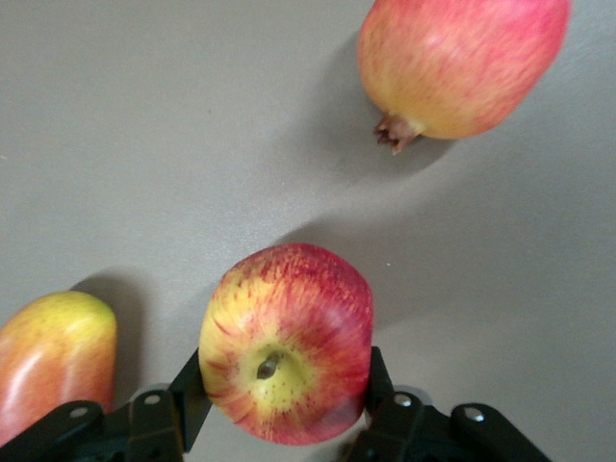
I'd like to know the width of the apple @ (x=285, y=341). Give it in centimeters. Digits only.
=> 5.9
